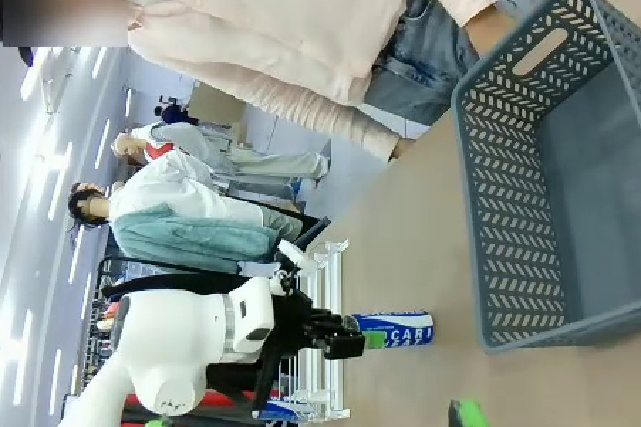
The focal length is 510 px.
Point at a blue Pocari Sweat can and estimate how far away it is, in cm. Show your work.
Location: (408, 328)
Edges: (388, 312), (390, 347)
Size in the image = √((390 − 388)² + (347 − 312)²) = 35 px
Real size ≈ 5.1 cm
Depth = focal length × real size ÷ size in the image = 510 × 5.1 ÷ 35 = 74.3 cm
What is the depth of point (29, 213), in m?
3.489
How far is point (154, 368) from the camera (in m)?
0.561
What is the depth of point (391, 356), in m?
0.865
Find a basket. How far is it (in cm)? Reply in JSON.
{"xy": [599, 223], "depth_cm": 48.6}
